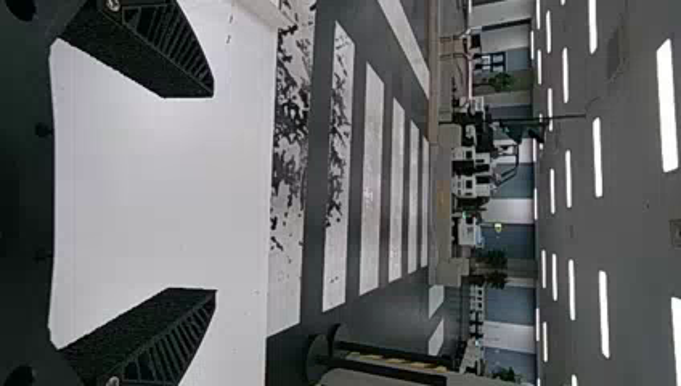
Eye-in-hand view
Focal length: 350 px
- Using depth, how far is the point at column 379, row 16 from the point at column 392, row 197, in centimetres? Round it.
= 205
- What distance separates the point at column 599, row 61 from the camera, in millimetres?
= 5567
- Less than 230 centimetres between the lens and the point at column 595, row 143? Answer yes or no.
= no
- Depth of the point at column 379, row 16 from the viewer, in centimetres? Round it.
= 384
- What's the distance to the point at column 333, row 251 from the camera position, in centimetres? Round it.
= 273
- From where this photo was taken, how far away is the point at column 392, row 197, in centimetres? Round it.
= 427
